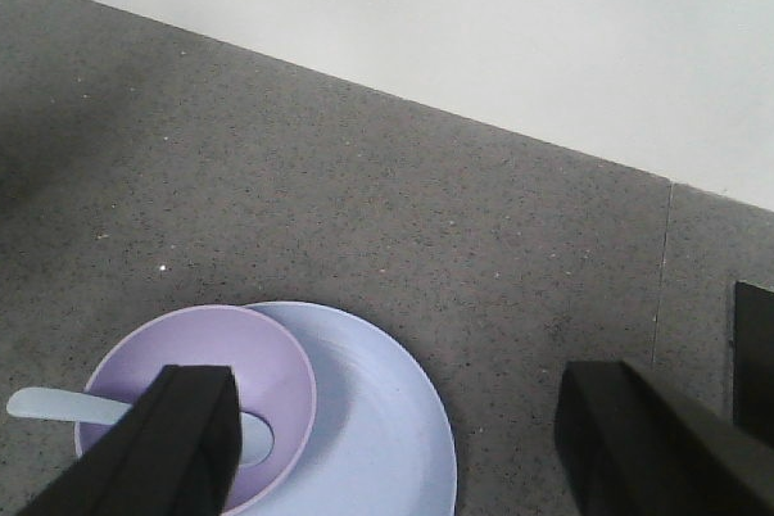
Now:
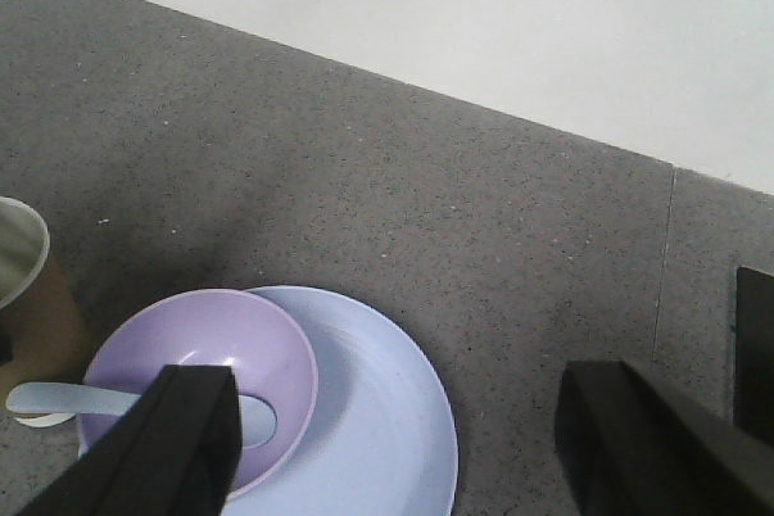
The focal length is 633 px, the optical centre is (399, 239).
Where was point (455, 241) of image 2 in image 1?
[453, 256]
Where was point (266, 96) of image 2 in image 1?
[265, 112]
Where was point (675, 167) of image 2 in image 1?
[672, 182]
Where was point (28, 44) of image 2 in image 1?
[30, 60]
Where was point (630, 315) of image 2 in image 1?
[629, 330]
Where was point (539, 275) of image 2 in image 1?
[538, 290]
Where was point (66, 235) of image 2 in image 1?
[65, 251]
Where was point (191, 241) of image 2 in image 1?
[190, 257]
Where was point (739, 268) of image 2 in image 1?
[737, 283]
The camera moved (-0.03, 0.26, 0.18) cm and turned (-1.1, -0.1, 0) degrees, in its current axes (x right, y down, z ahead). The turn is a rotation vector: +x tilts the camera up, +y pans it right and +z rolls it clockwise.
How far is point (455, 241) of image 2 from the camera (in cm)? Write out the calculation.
In image 1: (453, 256)
Lens distortion: small
With the camera's turn undone = (453, 256) rotated by (1.1, 0.1, 0) degrees = (454, 244)
Disparity in y = 244 − 241 = 3 px, too small to triangulate
Depth by eye ≈ 52.9 cm
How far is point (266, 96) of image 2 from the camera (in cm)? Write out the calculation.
In image 1: (265, 112)
Lens distortion: small
With the camera's turn undone = (265, 112) rotated by (1.1, 0.1, 0) degrees = (266, 99)
Disparity in y = 99 − 96 = 3 px, too small to triangulate
Depth by eye ≈ 61.7 cm
